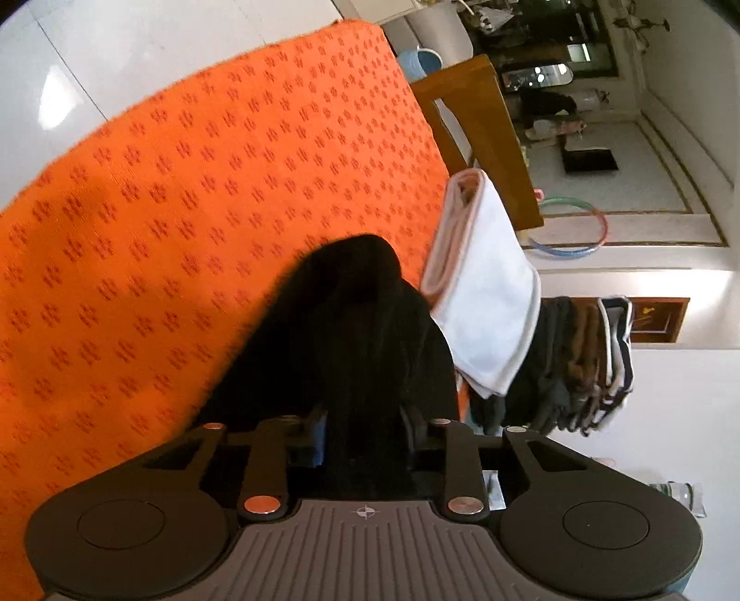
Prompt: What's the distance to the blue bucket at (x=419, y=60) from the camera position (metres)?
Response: About 1.665m.

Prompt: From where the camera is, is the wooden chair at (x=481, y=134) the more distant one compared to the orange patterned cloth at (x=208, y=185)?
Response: yes

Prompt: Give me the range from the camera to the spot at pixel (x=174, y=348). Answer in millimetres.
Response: Estimated at 175mm.

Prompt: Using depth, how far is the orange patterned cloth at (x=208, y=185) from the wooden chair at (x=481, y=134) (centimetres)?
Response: The distance is about 52.9cm.

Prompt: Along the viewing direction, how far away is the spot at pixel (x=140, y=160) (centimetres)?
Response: I'd estimate 14.8cm.

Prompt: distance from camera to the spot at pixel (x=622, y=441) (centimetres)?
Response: Estimated at 92.5cm.

